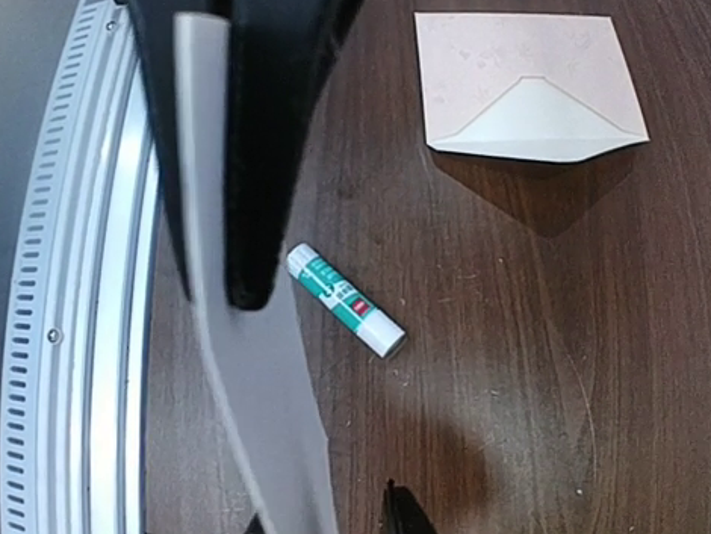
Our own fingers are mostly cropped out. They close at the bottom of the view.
Seen from the wrist camera, the paper seen at x=519, y=85 sits off the gripper axis vertically, at 5.0 centimetres up.
The left/right gap between the gripper fingers and the paper seen at x=519, y=85 measures 13.2 centimetres right.
Counting only the direction the gripper points, the paper seen at x=519, y=85 is ahead of the jaw tips by 28.9 centimetres.
